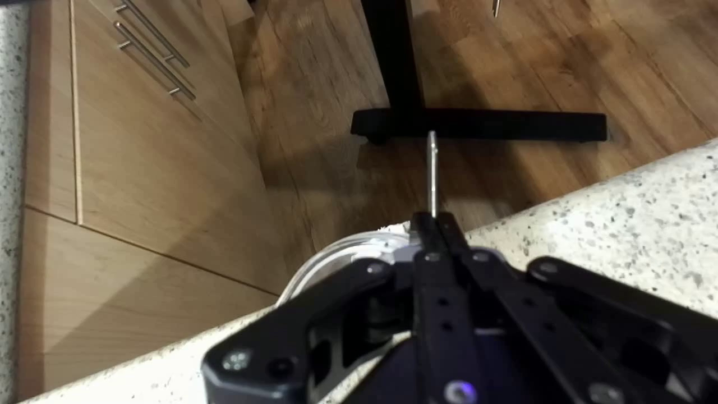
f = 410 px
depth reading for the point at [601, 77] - 46.8 inches.
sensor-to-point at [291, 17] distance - 60.5 inches.
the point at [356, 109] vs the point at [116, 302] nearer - The point at [116, 302].
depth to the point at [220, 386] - 3.1 inches.
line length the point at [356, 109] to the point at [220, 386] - 50.7 inches.
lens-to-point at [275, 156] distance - 51.9 inches.
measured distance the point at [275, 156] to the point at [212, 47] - 14.1 inches.
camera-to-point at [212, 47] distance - 46.8 inches.
